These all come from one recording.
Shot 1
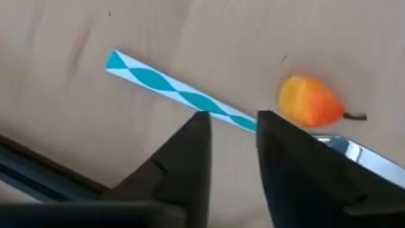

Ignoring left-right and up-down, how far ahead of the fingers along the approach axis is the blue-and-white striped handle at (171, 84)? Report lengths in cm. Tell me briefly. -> 12.1 centimetres along the approach axis.
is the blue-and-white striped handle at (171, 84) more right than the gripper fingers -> No
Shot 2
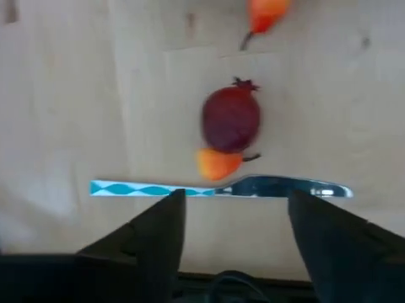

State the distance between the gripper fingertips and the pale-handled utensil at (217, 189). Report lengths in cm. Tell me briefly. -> I'd put it at 12.5 centimetres.
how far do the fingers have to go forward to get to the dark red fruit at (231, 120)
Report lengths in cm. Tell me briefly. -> 8.3 centimetres from the fingertips.
